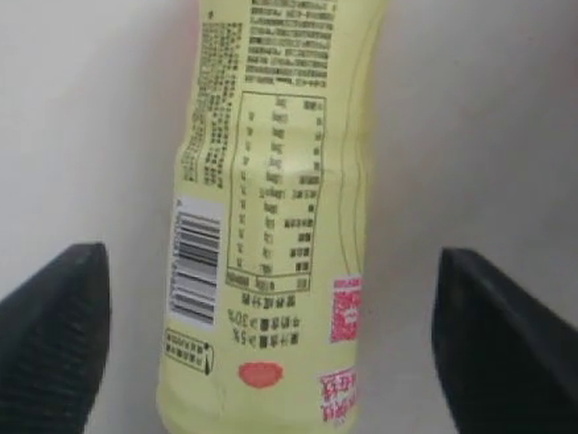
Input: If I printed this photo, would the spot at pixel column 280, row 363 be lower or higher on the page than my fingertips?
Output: Lower.
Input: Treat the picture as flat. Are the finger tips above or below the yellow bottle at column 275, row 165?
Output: Below.
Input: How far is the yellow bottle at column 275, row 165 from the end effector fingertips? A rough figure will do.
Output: 6 centimeters.
